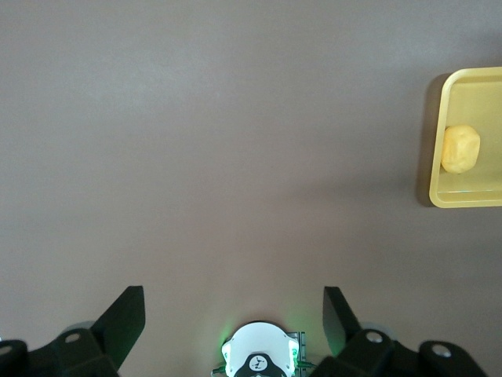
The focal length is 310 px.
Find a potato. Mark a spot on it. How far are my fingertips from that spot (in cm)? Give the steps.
Where the fingertips would meet: at (234, 306), depth ≈ 16.4 cm
Potato: at (463, 140), depth ≈ 55.2 cm
Forward = object depth − fingertip depth = 55.2 − 16.4 = 38.8 cm
Right of the fingertips ≈ 39.5 cm
Down from the fingertips ≈ -15.5 cm
Distance = √(forward² + right² + down²) = √(38.8² + 39.5² + (-15.5)²) = 57.5 cm
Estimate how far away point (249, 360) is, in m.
0.685
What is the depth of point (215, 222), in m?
0.652
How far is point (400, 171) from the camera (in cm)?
61.0
